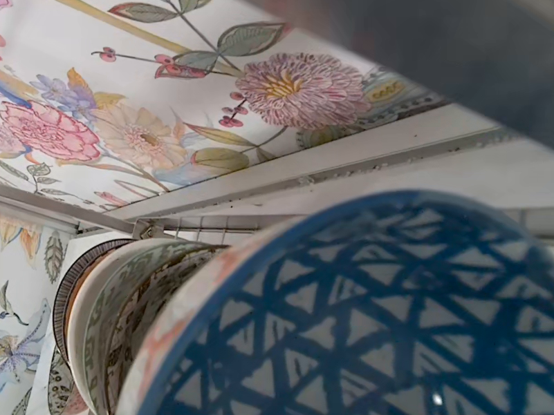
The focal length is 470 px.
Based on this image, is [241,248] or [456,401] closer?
[241,248]

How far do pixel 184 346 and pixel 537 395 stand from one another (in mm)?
106

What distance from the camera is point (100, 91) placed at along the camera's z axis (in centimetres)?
38.8

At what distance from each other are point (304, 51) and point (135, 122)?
7.70 inches

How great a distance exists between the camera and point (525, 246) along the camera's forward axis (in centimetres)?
13.6

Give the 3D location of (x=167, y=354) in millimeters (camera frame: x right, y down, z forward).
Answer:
(-19, 23, 78)

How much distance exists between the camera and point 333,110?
361 mm

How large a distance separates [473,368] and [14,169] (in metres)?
0.691

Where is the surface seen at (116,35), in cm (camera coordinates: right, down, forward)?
(-11.1, -11.5, 30.9)

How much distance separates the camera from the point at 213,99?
377 mm

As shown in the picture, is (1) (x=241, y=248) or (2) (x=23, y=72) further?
(2) (x=23, y=72)

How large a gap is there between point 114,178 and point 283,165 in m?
0.286

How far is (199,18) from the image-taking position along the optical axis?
289mm

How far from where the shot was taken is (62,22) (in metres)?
0.299

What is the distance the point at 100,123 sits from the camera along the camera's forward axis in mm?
448

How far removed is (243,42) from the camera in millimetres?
309
